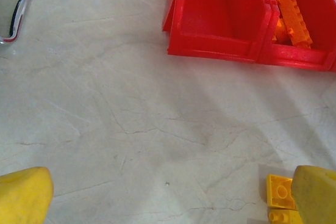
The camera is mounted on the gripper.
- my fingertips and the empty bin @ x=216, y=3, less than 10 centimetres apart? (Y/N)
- N
